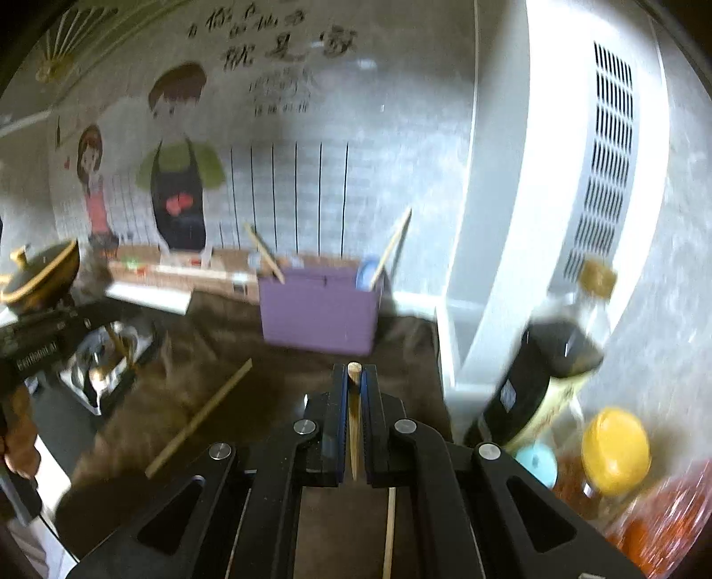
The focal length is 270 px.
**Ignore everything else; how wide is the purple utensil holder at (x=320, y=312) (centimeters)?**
18.0 centimeters

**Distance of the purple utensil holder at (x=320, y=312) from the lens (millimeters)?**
396 millimeters

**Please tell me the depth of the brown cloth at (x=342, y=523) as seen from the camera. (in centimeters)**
21.5 centimeters

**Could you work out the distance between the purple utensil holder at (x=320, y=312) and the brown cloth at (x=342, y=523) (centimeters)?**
28.3 centimeters

